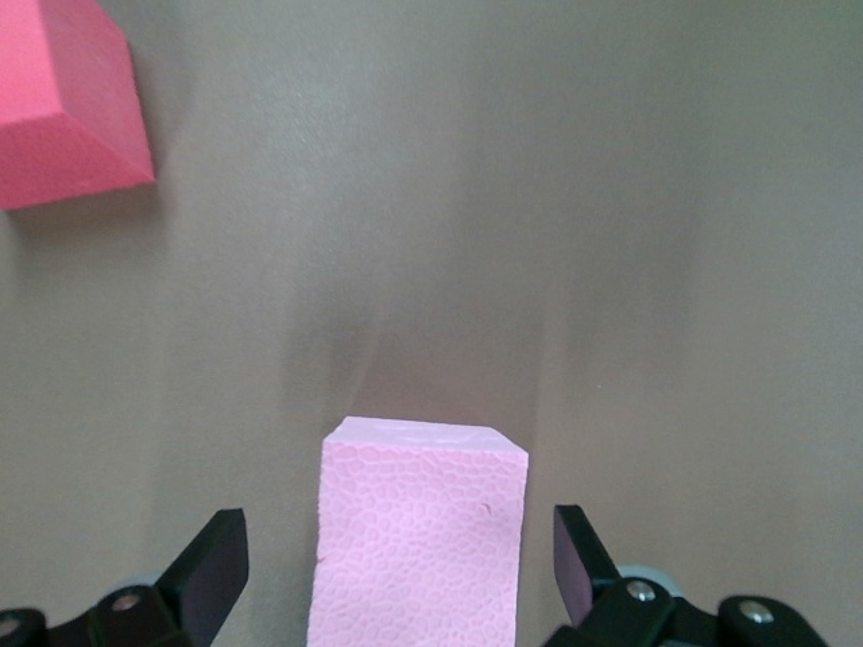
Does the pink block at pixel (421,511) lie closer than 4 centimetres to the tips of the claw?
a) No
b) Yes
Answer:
b
